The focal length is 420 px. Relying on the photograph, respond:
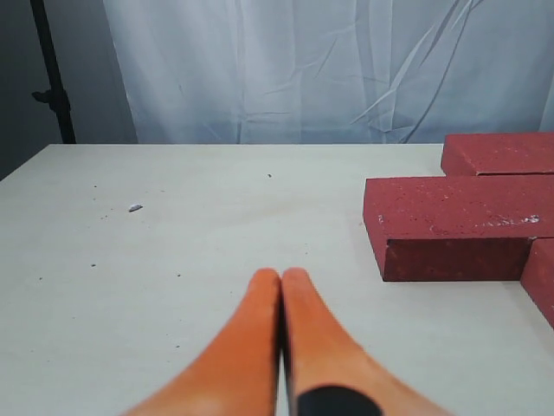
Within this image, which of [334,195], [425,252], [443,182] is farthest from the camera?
[334,195]

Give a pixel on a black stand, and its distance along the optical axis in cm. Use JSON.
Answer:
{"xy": [52, 78], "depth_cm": 69.4}

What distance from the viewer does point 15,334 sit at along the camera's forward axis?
0.36 metres

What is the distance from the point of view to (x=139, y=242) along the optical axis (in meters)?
0.47

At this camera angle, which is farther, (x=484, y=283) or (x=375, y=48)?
(x=375, y=48)

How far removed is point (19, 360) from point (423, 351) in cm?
31.3

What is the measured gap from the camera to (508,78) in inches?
26.80

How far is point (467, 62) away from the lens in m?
0.67

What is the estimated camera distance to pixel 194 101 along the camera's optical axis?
734 mm

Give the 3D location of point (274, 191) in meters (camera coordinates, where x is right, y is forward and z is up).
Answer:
(-0.002, 0.558, -0.005)

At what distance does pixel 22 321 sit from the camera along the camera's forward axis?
370 millimetres

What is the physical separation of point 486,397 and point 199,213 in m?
0.34

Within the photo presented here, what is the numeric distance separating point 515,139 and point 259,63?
39.0 cm

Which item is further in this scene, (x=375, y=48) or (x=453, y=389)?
(x=375, y=48)

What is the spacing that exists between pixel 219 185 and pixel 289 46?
0.861ft

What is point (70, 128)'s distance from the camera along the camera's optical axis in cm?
74.1

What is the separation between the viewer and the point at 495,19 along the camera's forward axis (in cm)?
64.1

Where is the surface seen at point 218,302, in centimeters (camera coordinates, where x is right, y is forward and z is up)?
(-5.2, 38.3, -10.2)
